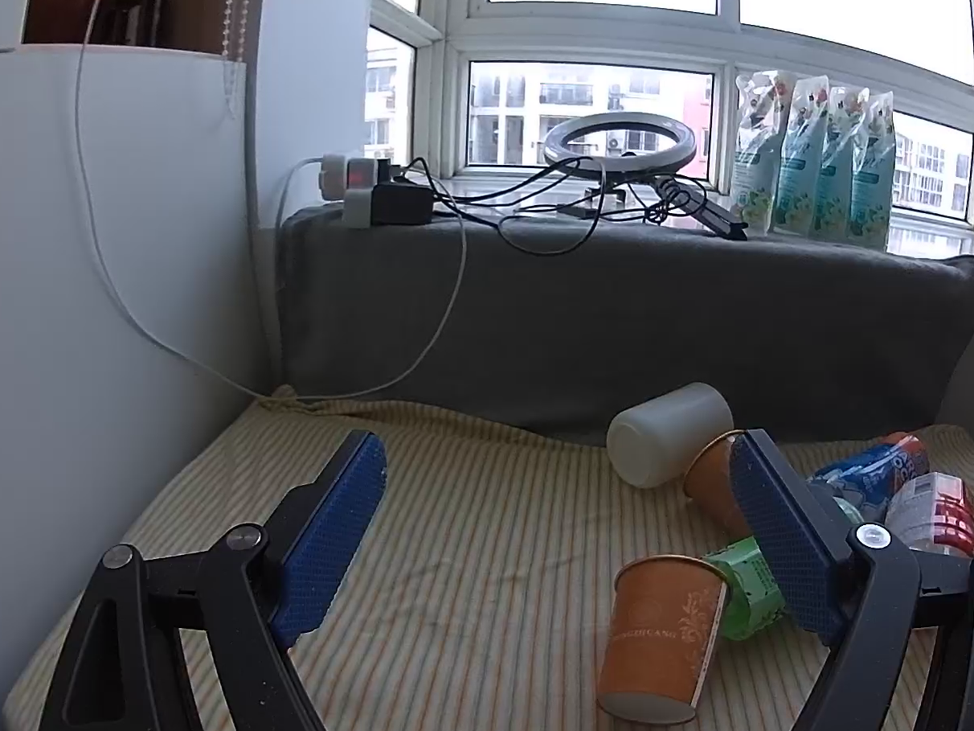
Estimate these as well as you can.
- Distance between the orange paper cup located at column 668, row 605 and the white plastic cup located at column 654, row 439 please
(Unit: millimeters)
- Approximately 169 millimeters
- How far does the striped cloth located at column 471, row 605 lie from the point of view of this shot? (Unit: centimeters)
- Approximately 27.9 centimeters
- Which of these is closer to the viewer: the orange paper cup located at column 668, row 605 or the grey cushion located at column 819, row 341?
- The orange paper cup
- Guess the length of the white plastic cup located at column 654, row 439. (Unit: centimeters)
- Approximately 11.4 centimeters
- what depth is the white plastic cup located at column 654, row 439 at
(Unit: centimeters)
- Approximately 38.0 centimeters
